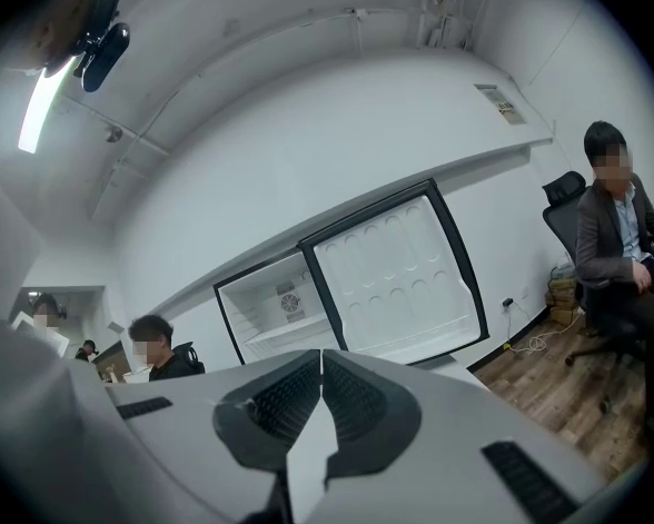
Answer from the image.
Input: How far does the camera sit from pixel [189, 325]? (in centimeters) Digits only.
Output: 124.4
Input: How far does the camera sit from pixel [206, 339]? (in centimeters) Digits only.
Output: 120.6
Input: How far does the camera sit from pixel [199, 206]? (in centimeters) Digits only.
Output: 111.0
Input: How far does the camera sit from pixel [264, 194]? (in centimeters) Digits only.
Output: 103.0
Input: How far does the camera sit from pixel [374, 265]? (in centimeters) Digits only.
Output: 43.2
